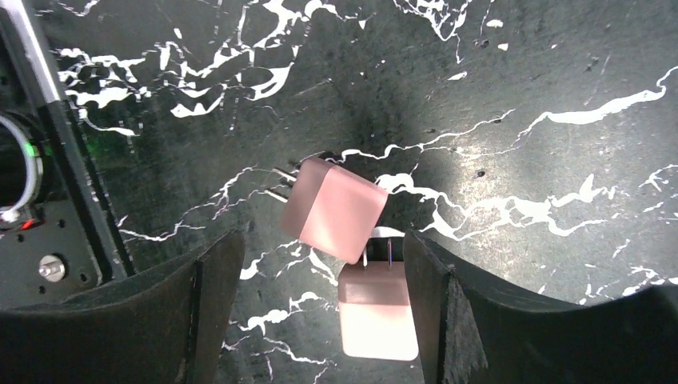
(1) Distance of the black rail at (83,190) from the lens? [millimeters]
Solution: 232 millimeters
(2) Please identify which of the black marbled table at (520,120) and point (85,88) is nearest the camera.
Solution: The black marbled table at (520,120)
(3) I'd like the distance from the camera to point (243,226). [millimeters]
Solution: 212 millimeters
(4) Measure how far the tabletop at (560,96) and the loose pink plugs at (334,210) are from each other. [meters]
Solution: 0.122 meters
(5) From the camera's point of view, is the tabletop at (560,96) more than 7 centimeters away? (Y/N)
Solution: Y
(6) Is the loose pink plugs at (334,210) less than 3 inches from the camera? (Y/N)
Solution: N
